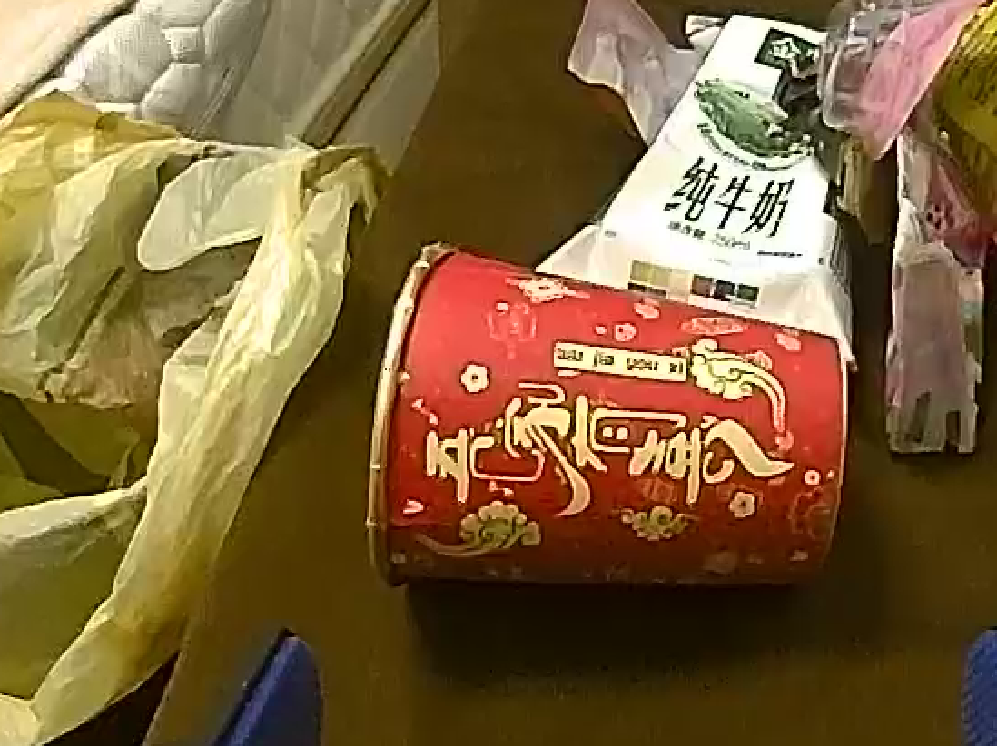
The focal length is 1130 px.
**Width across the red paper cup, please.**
Edge to edge, the red paper cup spans 5.5 cm.

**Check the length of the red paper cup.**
The overall length of the red paper cup works out to 8.5 cm.

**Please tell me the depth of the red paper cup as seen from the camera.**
Seen from the camera, the red paper cup lies at a depth of 19.8 cm.

